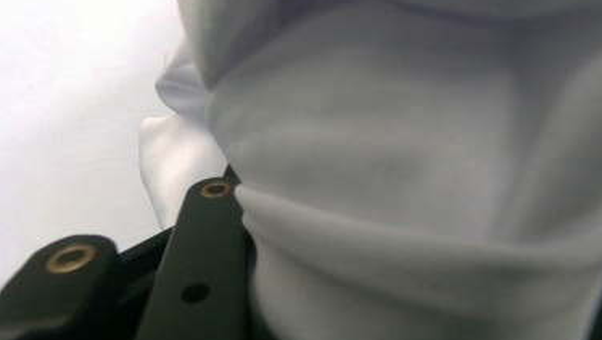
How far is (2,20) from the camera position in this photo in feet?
0.748

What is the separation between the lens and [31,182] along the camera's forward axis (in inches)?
7.52

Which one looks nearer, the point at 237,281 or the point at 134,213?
the point at 237,281

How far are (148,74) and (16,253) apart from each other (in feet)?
0.392

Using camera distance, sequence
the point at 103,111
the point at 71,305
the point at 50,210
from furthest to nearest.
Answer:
the point at 103,111 > the point at 50,210 > the point at 71,305

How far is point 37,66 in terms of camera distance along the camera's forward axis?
8.54 inches

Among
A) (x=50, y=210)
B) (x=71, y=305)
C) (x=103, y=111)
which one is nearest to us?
(x=71, y=305)

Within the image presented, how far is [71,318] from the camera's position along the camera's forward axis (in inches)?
1.94

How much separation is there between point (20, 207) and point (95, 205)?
0.038 meters

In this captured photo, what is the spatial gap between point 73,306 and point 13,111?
211 millimetres

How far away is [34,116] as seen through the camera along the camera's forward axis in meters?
0.205

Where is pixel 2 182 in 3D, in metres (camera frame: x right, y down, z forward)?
(-0.160, 0.007, 0.190)

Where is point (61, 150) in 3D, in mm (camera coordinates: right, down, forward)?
(-134, -11, 198)

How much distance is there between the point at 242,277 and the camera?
0.186 feet

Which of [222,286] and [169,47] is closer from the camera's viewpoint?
[222,286]

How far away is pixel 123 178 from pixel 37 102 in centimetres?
7.3

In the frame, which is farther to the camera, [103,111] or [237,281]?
[103,111]

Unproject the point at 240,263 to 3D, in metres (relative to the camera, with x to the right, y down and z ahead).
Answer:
(-0.010, 0.016, 0.060)

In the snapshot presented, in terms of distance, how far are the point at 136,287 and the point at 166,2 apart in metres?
0.232

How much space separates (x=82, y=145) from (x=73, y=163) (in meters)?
0.011

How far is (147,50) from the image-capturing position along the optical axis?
22.7 cm

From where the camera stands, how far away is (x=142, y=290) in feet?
0.213

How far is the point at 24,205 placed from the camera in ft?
0.612
